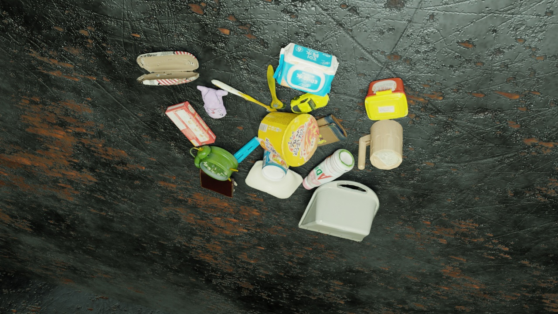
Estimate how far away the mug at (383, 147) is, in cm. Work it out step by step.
Edges: (382, 119), (382, 169)
True size across the line of sight ~ 12.9 cm
Size in pixels = 169 - 119 = 50 px
Focal length ~ 400 px
Depth = focal length * true size / size in pixels = 400 * 12.9 / 50 = 103.2 cm
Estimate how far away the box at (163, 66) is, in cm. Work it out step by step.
Edges: (137, 78), (199, 76)
True size across the line of sight ~ 15.4 cm
Size in pixels = sqrt((199 - 137)**2 + (78 - 76)**2) = 62 px
Depth = focal length * true size / size in pixels = 400 * 15.4 / 62 = 99.4 cm
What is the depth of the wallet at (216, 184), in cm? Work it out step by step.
Edges: (200, 178), (233, 188)
True size across the line of sight ~ 11.8 cm
Size in pixels = sqrt((233 - 200)**2 + (188 - 178)**2) = 34 px
Depth = focal length * true size / size in pixels = 400 * 11.8 / 34 = 138.8 cm
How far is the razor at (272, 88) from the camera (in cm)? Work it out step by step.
Edges: (268, 66), (281, 108)
True size across the line of sight ~ 11.2 cm
Size in pixels = sqrt((281 - 268)**2 + (108 - 66)**2) = 44 px
Depth = focal length * true size / size in pixels = 400 * 11.2 / 44 = 101.8 cm
